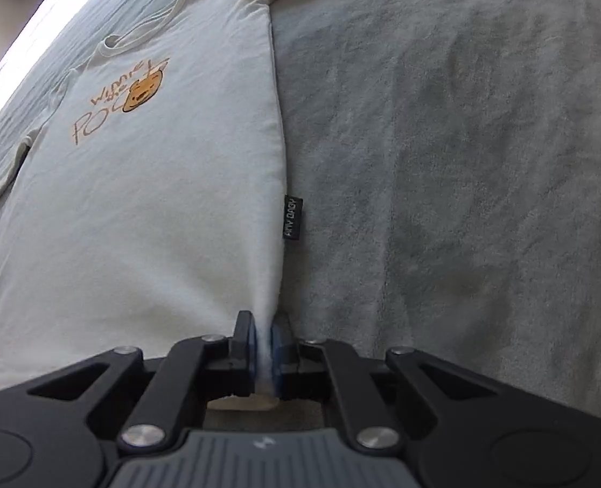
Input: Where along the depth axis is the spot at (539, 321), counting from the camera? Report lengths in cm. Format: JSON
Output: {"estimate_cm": 12.4}
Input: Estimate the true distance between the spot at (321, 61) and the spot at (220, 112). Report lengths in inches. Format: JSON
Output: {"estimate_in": 3.0}
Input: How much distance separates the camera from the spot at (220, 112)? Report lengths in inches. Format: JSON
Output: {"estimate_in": 10.0}
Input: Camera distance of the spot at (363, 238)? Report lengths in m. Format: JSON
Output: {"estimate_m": 0.171}
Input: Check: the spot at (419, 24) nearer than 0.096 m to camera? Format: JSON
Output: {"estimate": false}
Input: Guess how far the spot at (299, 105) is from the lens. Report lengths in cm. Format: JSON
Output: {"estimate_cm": 22.8}
